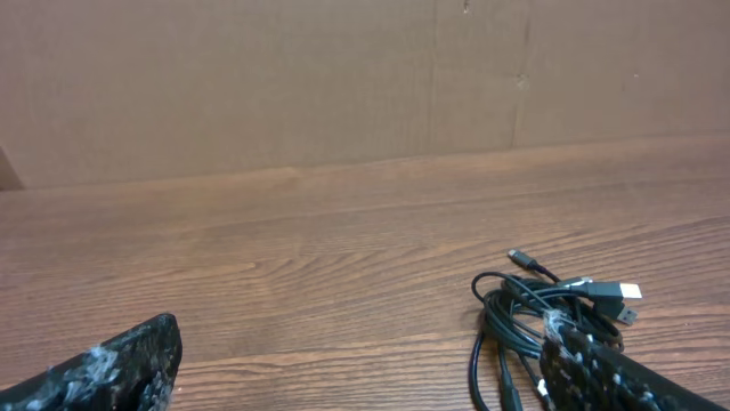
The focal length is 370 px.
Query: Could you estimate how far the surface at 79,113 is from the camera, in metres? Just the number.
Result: 0.553
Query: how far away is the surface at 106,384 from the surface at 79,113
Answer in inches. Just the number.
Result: 25.3
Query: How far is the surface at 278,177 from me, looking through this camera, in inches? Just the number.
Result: 23.0
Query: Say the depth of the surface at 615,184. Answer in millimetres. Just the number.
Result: 507
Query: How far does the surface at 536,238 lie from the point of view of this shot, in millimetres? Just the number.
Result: 410
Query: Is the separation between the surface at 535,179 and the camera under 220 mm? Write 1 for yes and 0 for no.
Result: 0
